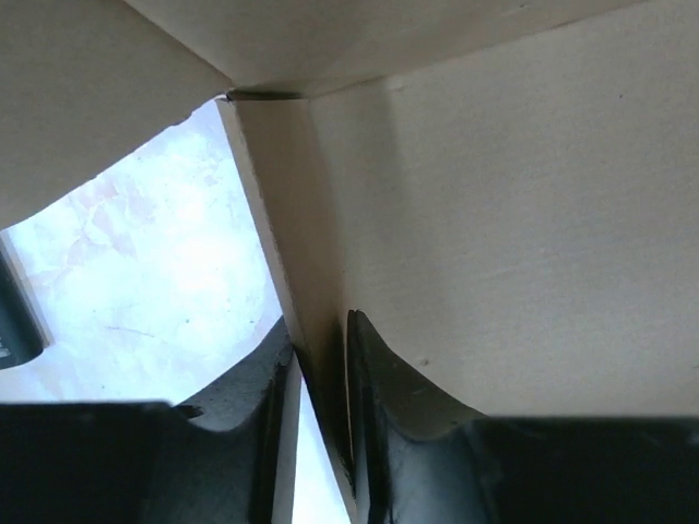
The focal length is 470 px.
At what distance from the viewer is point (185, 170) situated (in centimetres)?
16.2

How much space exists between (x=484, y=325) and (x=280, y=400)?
10.4 cm

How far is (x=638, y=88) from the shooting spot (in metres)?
0.144

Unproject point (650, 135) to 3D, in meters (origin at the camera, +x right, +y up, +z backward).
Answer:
(0.091, 0.038, -0.147)

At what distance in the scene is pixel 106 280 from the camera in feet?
0.579

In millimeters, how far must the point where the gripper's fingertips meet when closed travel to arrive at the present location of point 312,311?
26

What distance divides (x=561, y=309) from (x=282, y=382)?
4.48 inches

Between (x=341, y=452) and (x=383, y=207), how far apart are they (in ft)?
0.253

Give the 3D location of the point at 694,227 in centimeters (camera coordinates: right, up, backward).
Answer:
(11.0, 1.1, -15.5)

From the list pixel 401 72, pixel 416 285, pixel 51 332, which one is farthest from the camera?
pixel 51 332

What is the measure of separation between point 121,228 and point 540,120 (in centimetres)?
14.8

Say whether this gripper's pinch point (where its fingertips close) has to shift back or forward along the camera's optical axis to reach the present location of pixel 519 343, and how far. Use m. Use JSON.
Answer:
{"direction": "forward", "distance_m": 0.021}

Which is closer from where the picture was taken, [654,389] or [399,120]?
[399,120]

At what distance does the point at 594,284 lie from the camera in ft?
0.532

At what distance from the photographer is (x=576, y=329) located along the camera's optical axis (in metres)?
0.167

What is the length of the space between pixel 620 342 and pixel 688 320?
22 mm

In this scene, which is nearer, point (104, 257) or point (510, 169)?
point (510, 169)

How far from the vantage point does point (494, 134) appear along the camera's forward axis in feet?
0.489

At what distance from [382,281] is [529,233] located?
1.99 inches

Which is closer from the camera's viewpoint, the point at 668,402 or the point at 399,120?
the point at 399,120

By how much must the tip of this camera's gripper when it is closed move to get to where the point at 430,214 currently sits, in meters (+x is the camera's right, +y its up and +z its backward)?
(0.035, 0.035, -0.008)

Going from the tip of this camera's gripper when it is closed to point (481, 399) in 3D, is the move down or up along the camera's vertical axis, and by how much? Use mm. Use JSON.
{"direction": "down", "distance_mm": 31}

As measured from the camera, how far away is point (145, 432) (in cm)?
3.2

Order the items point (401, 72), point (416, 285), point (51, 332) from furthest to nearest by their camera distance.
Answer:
point (51, 332) → point (416, 285) → point (401, 72)

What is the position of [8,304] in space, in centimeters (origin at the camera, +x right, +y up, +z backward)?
(-13.2, -1.6, -17.3)

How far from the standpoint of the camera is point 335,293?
0.480ft

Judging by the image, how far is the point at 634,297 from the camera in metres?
0.163
